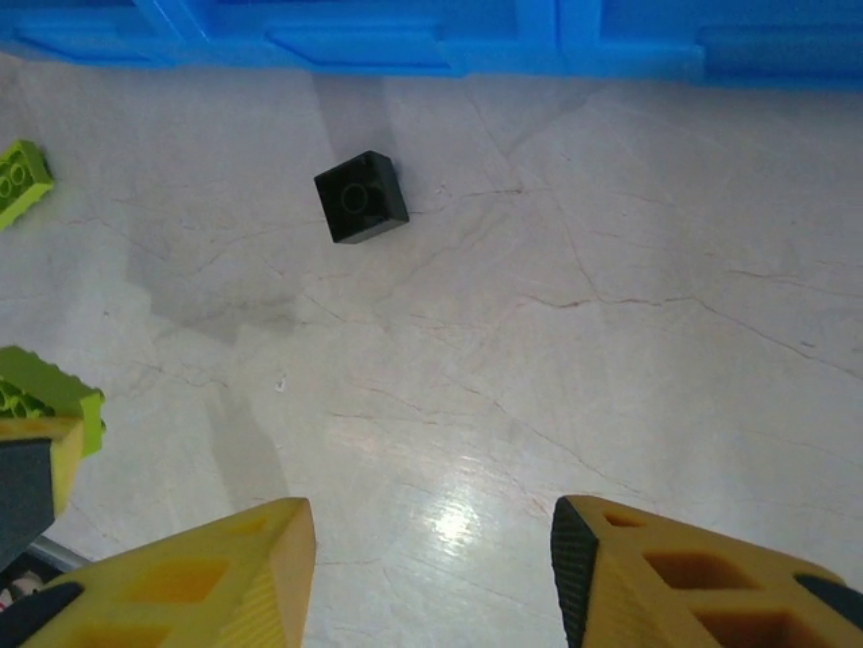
1. Getting the black cube at column 360, row 195 to the lime-green brick at column 24, row 178 means moving it which way on screen, right or left? Format: JSON
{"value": "left"}
2. Which way does the blue tray at column 792, row 43 need to move relative to the camera to reach the black cube at column 360, row 195, farther or closer? Format: JSON
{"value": "farther"}
3. To reach the blue tray at column 792, row 43, which way would the lime-green brick at column 24, row 178 need to slide across the image, right or left? Format: JSON
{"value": "right"}
4. In the robot's view, is the black cube at column 360, row 195 narrower than 1 cm? Format: JSON
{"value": false}
5. To get to the blue tray at column 792, row 43, which way along the depth axis does the lime-green brick at column 24, row 178 move, closer to the camera or farther from it? Format: JSON
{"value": "closer"}
6. Toward the blue tray at column 792, row 43, does the black cube at column 360, row 195 need to move up or down in the image? Format: JSON
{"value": "up"}
